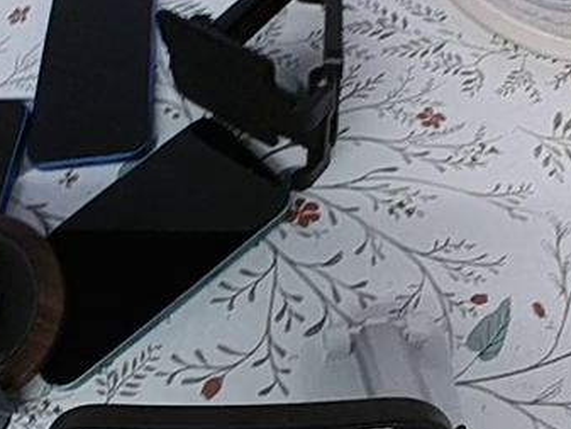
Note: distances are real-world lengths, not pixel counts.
What is the direct line distance between the spot at (21, 139) and the spot at (82, 143)?
3.7 cm
Tell which is farther away: the spot at (48, 68) or the spot at (229, 209).
The spot at (48, 68)
How far off is the spot at (82, 143) from whoever took this picture?
29.1 cm
please estimate depth for the spot at (197, 119)
29.4 cm
Estimate the distance from the camera to the spot at (21, 139).
29.1 cm
How far back from the lens is the spot at (273, 51)?
32.6 cm
Let me know the depth of the spot at (173, 87).
31.6 cm
